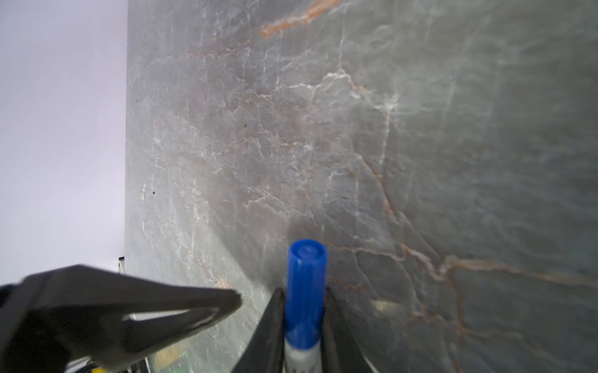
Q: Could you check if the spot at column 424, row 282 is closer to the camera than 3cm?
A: nope
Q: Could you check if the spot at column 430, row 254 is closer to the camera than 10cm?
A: yep
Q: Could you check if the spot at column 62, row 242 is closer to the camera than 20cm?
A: nope
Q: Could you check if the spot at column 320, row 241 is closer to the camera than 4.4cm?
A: nope
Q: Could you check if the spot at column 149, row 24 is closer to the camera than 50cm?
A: yep
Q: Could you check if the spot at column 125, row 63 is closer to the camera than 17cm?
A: nope
